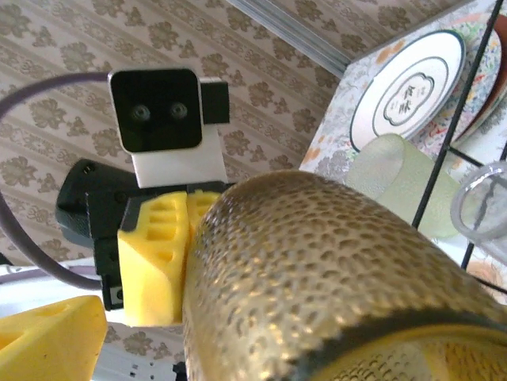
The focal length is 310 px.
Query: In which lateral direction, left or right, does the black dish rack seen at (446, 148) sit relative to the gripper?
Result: right
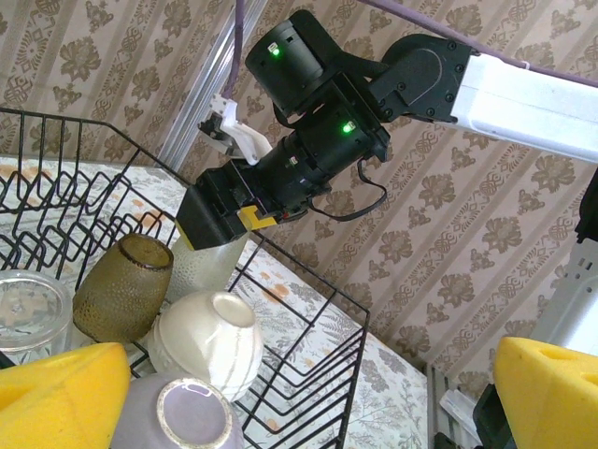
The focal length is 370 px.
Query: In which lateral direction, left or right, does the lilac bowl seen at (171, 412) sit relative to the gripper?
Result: left
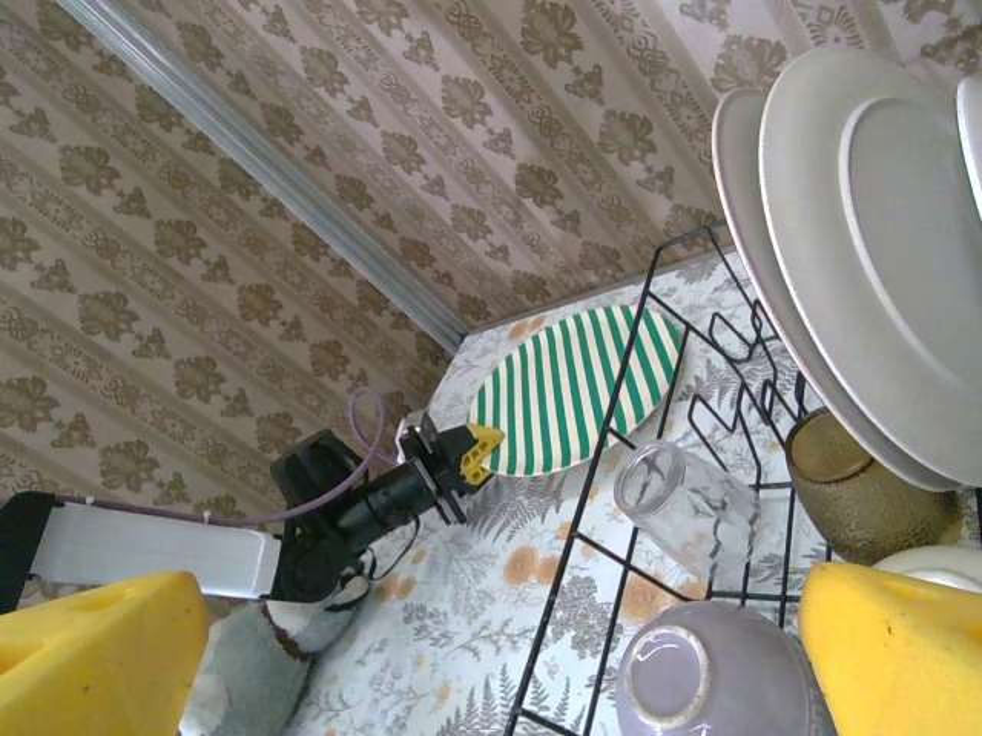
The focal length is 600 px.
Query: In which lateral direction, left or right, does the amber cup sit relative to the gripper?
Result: right
